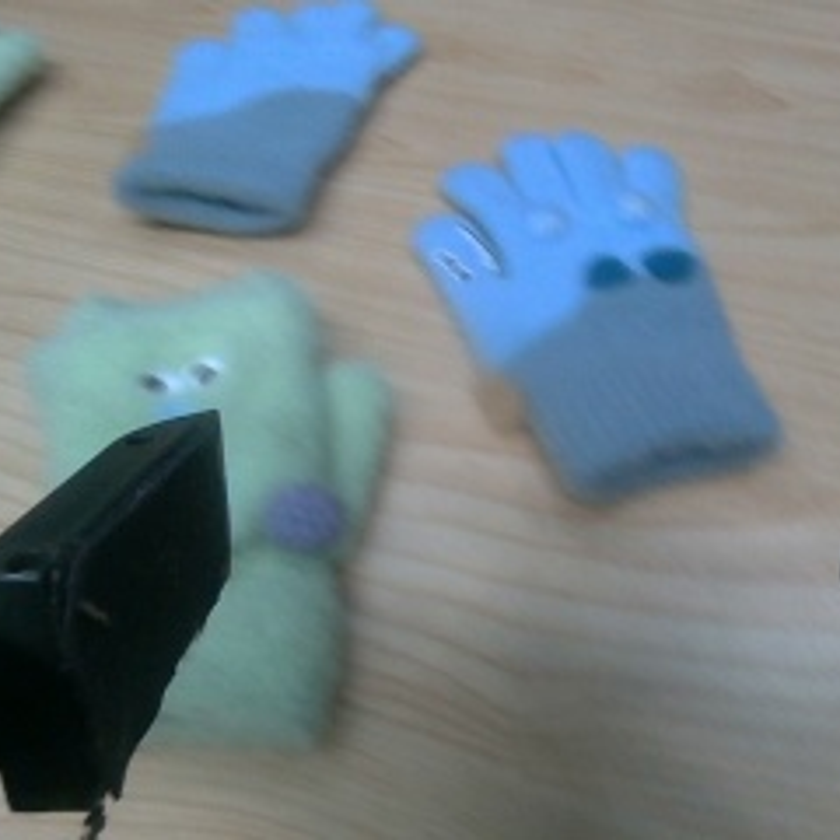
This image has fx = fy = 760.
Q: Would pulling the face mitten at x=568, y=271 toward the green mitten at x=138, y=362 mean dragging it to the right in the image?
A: No
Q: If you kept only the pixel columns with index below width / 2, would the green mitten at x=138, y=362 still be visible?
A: Yes
